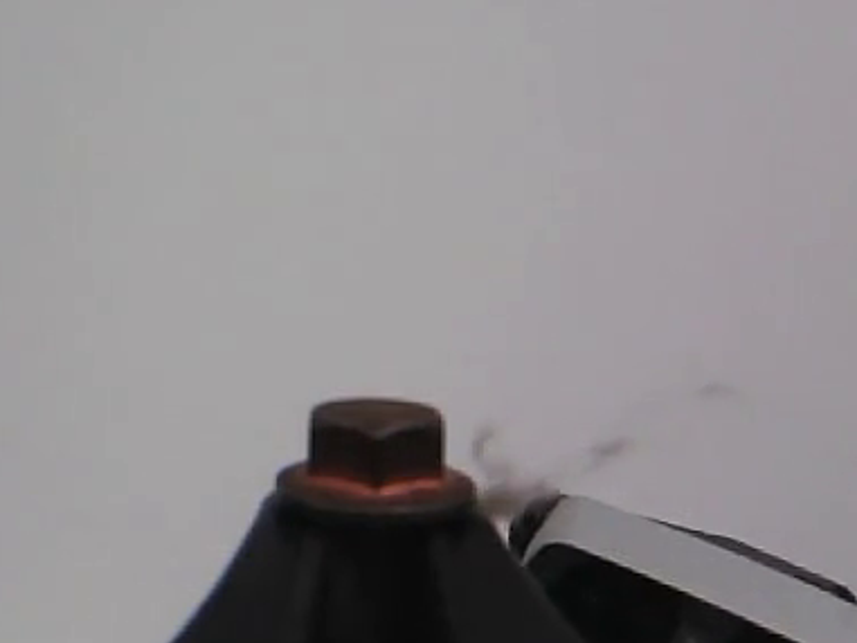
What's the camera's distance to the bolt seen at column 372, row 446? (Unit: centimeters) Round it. 11 centimeters
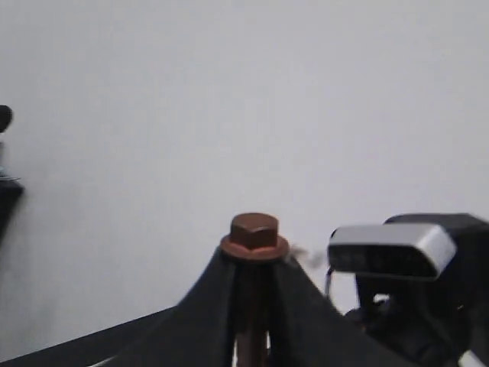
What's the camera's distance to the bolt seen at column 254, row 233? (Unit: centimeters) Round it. 11 centimeters
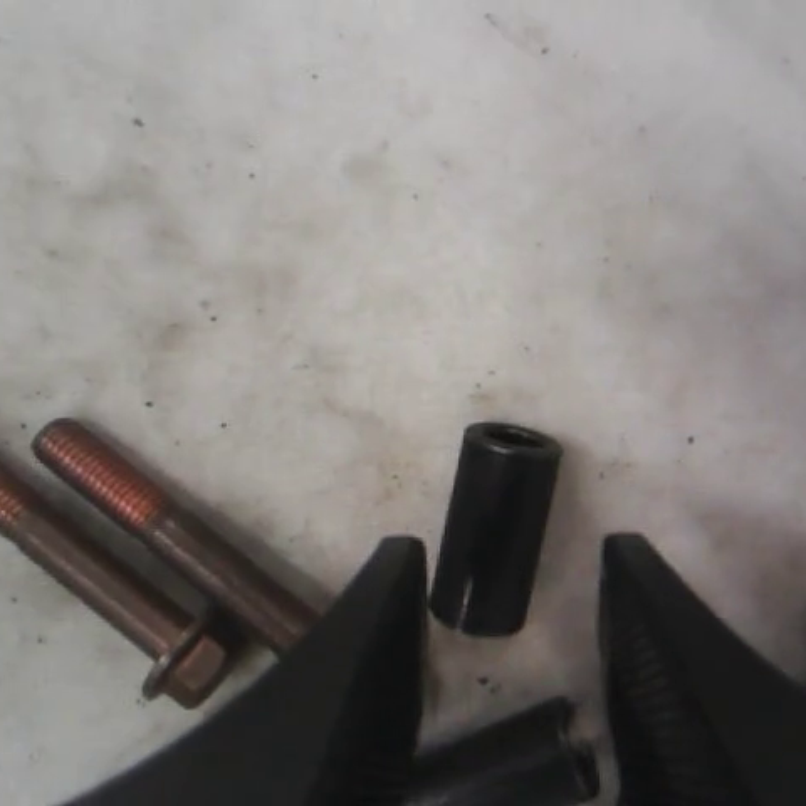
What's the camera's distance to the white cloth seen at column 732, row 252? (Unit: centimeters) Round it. 15 centimeters
